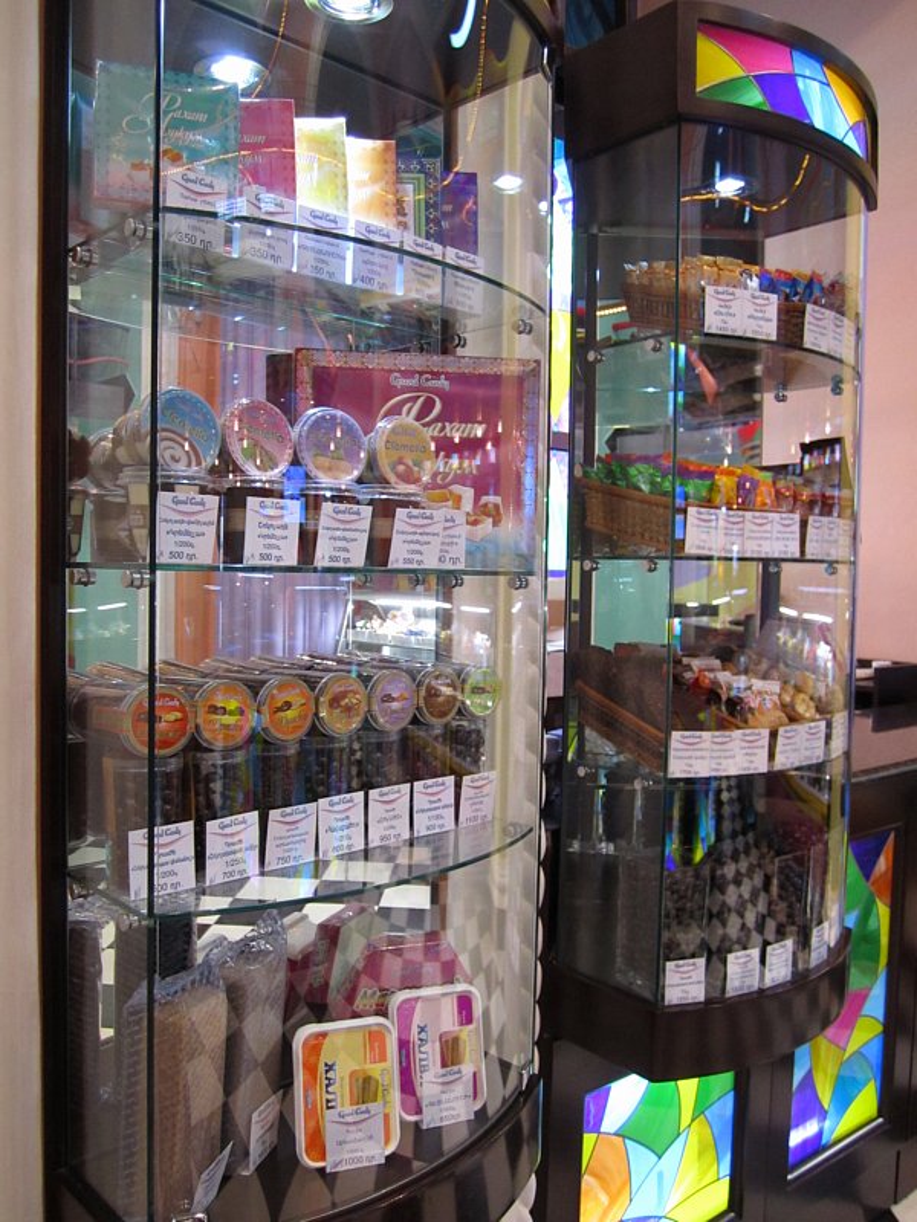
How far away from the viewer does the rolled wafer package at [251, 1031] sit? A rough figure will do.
6 ft
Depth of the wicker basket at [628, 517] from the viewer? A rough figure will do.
7 ft
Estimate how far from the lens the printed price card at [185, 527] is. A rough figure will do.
5 ft
